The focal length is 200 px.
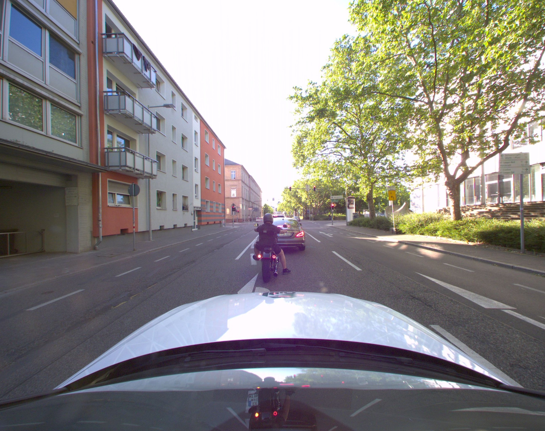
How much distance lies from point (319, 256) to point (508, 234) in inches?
298

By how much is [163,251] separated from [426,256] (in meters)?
11.2

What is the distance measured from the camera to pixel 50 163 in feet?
25.0

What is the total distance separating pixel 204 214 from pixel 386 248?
62.8 ft

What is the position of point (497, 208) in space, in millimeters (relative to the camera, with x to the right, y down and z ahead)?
(16994, -454, 15680)

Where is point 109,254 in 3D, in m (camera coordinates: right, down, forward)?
(-7.09, 1.71, 8.67)

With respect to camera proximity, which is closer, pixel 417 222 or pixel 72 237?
pixel 72 237

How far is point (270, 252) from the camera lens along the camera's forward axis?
200 inches

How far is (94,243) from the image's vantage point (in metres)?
9.54

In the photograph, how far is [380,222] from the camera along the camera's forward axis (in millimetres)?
17686

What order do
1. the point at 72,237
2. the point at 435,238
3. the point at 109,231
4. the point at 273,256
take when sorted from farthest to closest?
the point at 435,238 → the point at 109,231 → the point at 72,237 → the point at 273,256

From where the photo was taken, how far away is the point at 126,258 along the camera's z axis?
329 inches

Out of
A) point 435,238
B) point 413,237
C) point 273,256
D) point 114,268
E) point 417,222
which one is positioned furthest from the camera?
point 417,222

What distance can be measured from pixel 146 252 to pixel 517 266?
44.2 feet

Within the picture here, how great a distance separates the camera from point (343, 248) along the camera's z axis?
9.26 meters

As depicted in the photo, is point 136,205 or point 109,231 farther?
point 136,205

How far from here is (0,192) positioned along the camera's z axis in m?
9.07

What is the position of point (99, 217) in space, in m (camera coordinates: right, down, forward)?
(-8.24, 0.14, 9.51)

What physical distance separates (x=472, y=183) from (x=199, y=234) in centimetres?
3130

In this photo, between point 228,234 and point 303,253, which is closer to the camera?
point 303,253

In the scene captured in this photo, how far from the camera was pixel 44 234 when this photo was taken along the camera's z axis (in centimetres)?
907

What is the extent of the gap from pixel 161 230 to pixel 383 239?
15.3m

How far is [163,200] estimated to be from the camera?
1538 cm
